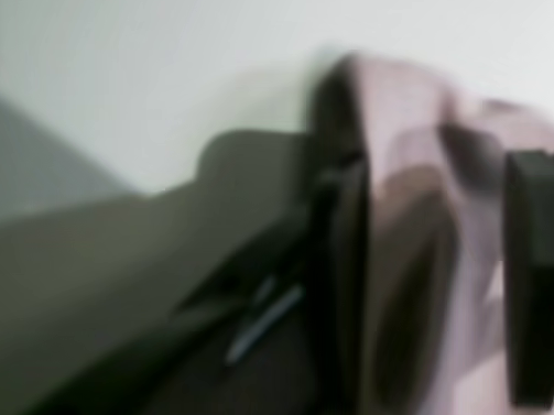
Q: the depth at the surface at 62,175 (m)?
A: 0.144 m
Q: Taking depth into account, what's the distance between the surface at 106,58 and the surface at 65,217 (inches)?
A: 1.4 in
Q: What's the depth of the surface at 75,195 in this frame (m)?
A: 0.144 m
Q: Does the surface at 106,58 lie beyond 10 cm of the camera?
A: Yes
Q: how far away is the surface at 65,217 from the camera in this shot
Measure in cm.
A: 14.3 cm
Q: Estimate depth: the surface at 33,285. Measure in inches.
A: 5.6 in
